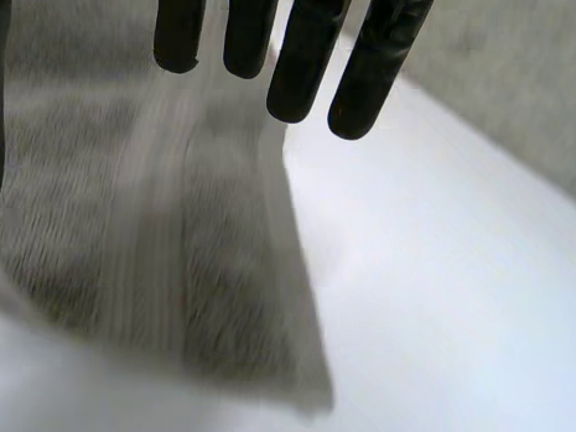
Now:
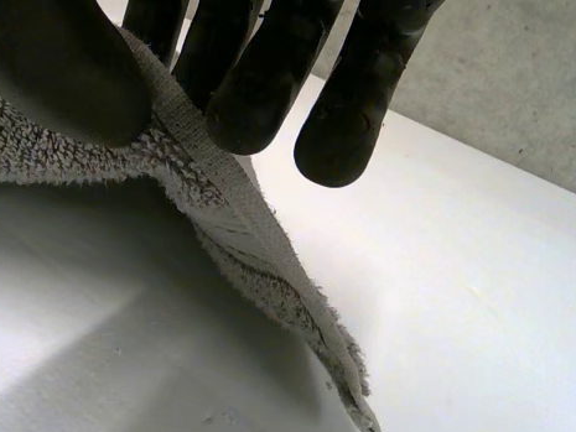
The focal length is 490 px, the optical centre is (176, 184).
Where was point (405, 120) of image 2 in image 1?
[463, 125]
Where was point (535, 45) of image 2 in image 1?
out of view
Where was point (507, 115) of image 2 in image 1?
[571, 142]
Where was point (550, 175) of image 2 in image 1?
out of view
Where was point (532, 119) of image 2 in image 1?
out of view
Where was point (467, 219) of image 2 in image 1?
[503, 249]
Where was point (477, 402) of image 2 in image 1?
out of view
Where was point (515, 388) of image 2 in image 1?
out of view
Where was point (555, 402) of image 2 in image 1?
out of view
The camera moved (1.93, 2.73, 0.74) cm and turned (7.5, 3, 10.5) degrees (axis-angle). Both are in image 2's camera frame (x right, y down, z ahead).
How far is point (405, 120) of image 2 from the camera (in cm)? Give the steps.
Match in image 1: (463, 125)
Lens distortion: small
Without the rotation = (463, 125) rotated by (-7.5, -3, -10.5) degrees = (417, 143)
Disparity in y = 143 - 120 = 23 px
Pixels from centre = 143 - 184 = -41 px
Depth = (focal length * move down - pixels from centre * move ahead) / disparity = (490 * 2.73 - (-41) * 0.74) / 23 = (1337.7 - (-30.34)) / 23 = 1368.04 / 23 = 59.5 cm
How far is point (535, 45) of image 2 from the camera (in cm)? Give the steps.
Match in image 1: out of view, so can't triangulate
Depth ≈ 52.3 cm
